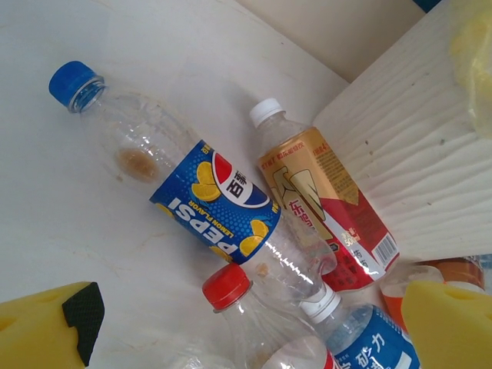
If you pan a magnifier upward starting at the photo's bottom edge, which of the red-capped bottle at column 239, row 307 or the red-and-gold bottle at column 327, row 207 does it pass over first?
The red-capped bottle.
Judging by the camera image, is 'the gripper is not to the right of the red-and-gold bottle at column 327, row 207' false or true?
True.
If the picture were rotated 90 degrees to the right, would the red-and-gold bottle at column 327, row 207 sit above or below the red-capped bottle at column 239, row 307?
Below.
